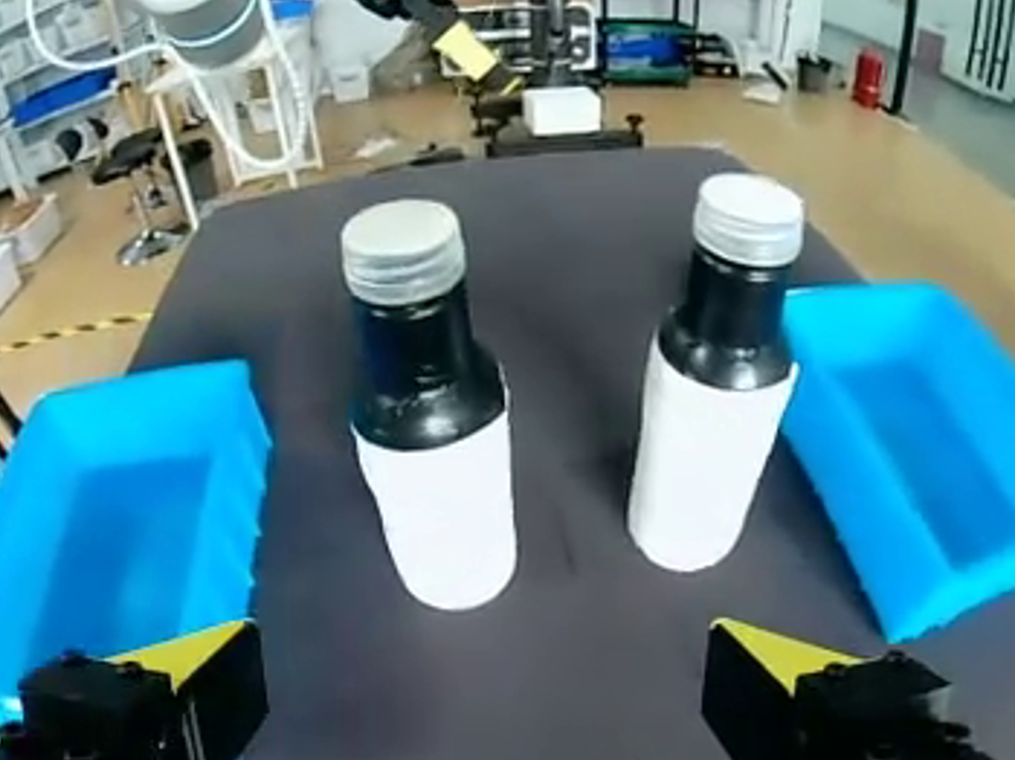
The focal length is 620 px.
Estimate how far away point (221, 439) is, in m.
0.295
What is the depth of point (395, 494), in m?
0.237
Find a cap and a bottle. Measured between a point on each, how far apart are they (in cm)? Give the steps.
Cap: at (401, 248), depth ≈ 17.7 cm
Bottle: at (723, 375), depth ≈ 22.7 cm
Offset across the image ≈ 11.9 cm
Depth offset = 22.7 - 17.7 = 5.0 cm
Distance = √(offset across the image² + depth offset²) = √(11.9² + 5.0²) = 12.9 cm
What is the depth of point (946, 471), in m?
0.343
